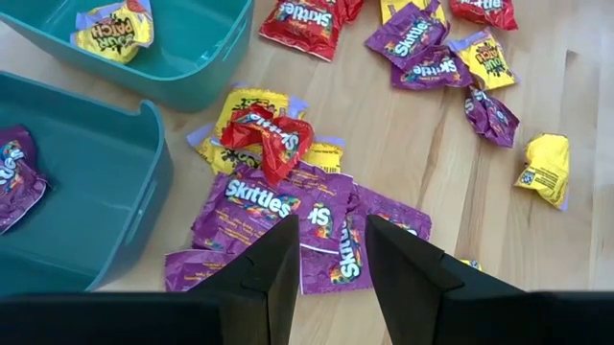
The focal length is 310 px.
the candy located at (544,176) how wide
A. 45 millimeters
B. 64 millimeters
A.
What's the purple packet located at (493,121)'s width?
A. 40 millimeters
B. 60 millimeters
B.
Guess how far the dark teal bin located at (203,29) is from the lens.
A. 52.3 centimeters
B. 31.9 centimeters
B.
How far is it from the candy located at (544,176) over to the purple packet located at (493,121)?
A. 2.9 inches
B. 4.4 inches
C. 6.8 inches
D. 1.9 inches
A.
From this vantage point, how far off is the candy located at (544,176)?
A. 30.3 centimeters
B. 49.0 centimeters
A.
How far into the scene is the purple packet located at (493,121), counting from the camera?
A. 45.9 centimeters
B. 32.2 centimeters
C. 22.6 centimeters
B.
